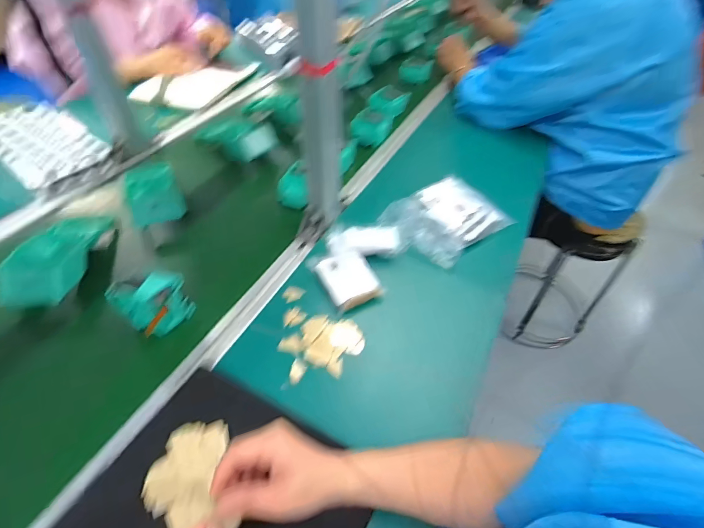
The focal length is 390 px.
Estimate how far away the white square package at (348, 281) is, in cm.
56.6
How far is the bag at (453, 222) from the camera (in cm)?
64.8
